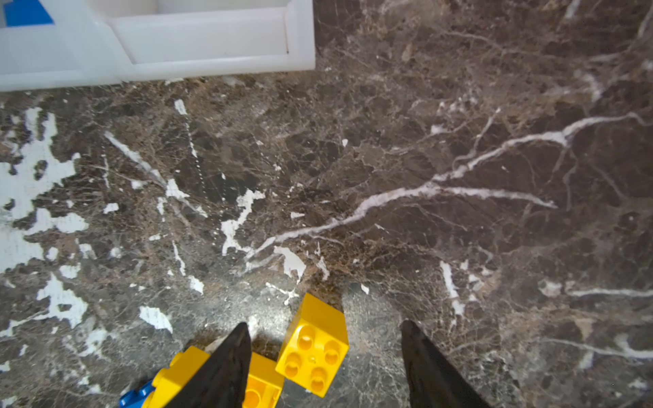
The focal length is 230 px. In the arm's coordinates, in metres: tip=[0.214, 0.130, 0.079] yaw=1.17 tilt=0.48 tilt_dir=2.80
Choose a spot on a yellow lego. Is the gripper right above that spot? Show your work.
Yellow lego: at (316, 342)
Going straight down, the gripper lands at: (325, 279)
Gap right in the picture ≈ -0.005 m
Gap up in the picture ≈ -0.023 m
Picture right, in the arm's axes = (cos(yaw), sin(yaw)) = (cos(1.17), sin(1.17)) = (0.390, 0.921)
Picture up, in the arm's axes = (-sin(yaw), cos(yaw)) = (-0.921, 0.390)
Move = gap right * picture right + gap up * picture up = -0.005 * (0.390, 0.921) + (-0.023) * (-0.921, 0.390) = (0.019, -0.014) m
Goal = tip + move = (0.214, 0.130) + (0.019, -0.014) = (0.233, 0.116) m
Length of the move = sqrt(0.019^2 + (-0.014)^2) = 0.024 m
Lined up (within 0.02 m)? 0.024 >= 0.02, so no
